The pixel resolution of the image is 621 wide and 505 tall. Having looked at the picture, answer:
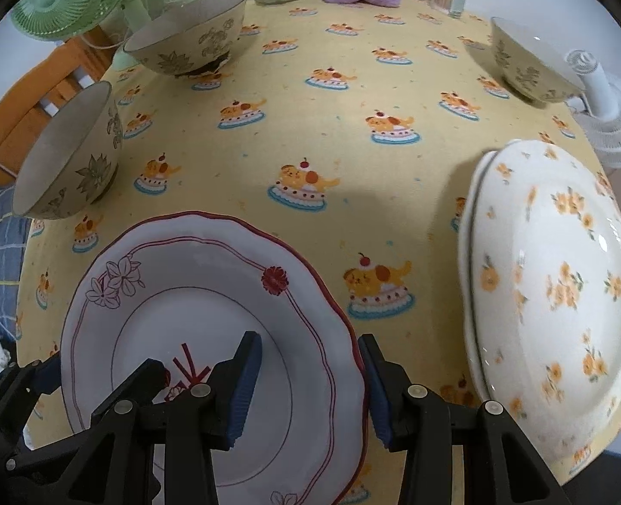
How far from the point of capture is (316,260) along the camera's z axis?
14.5cm

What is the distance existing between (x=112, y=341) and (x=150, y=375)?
0.041 m

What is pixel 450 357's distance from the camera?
0.124 meters

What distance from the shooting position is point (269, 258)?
10.8 centimetres

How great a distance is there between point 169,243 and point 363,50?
0.252m

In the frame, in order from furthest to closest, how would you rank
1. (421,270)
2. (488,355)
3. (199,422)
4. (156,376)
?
(421,270)
(156,376)
(488,355)
(199,422)

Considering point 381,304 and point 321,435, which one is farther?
point 381,304

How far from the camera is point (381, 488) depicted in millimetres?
101

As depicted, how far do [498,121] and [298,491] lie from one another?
11.80 inches

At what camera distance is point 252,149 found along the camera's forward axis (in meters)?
0.172

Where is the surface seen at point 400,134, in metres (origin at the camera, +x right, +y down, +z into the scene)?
(0.064, -0.085, 0.170)

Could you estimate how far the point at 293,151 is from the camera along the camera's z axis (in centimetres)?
16.9

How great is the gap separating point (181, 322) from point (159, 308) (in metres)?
0.016

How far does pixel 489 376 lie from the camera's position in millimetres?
84

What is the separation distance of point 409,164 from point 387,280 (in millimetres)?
80

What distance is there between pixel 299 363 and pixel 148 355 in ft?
0.291

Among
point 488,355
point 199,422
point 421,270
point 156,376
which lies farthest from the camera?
point 421,270

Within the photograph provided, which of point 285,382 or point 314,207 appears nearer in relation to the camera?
point 285,382

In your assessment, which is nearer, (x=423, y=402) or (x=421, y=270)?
(x=423, y=402)

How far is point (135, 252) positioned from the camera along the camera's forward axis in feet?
0.388

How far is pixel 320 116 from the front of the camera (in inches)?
7.01

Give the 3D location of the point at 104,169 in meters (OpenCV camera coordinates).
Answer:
(-0.149, -0.064, 0.144)

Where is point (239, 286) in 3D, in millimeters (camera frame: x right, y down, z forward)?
(-32, 15, 117)
